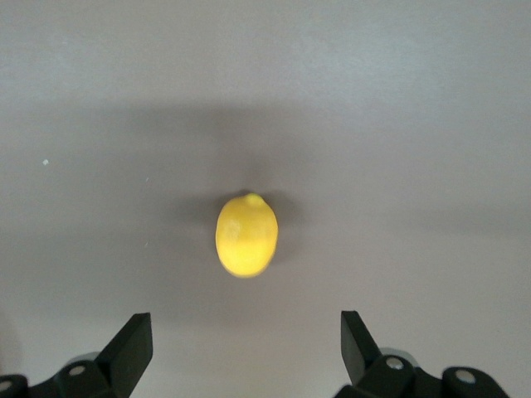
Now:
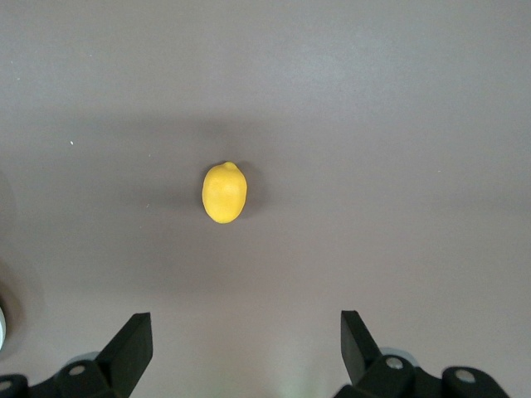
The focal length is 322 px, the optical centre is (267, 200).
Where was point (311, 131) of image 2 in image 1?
[371, 150]
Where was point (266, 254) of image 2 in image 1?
[301, 312]
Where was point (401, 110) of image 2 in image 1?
[509, 120]
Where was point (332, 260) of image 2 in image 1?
[391, 324]
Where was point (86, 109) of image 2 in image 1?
[60, 118]
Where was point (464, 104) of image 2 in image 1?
out of view
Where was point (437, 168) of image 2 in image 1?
out of view
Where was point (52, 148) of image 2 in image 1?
[19, 171]
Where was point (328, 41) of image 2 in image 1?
[403, 17]
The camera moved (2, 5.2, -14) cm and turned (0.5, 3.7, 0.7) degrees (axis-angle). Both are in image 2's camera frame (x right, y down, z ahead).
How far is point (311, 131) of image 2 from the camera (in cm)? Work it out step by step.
Match in image 1: (371, 150)
Lens distortion: small
Corrected for the turn = (371, 150) rotated by (-0.5, -3.7, -0.7) degrees = (348, 153)
Disparity in x = 348 - 311 = 37 px
Pixels from centre = 348 - 267 = 81 px
Depth = (focal length * move right - pixels from centre * move ahead) / disparity = (322 * 2 - 81 * (-14)) / 37 = (644 - (-1134)) / 37 = 1778 / 37 = 48.1 cm
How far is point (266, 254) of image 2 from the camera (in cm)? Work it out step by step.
Match in image 1: (301, 312)
Lens distortion: small
Corrected for the turn = (301, 312) rotated by (-0.5, -3.7, -0.7) degrees = (282, 314)
Disparity in y = 314 - 254 = 60 px
Pixels from centre = 314 - 200 = 114 px
Depth = (focal length * move down - pixels from centre * move ahead) / disparity = (322 * 5.2 - 114 * (-14)) / 60 = (1674.4 - (-1596)) / 60 = 3270.4 / 60 = 54.5 cm
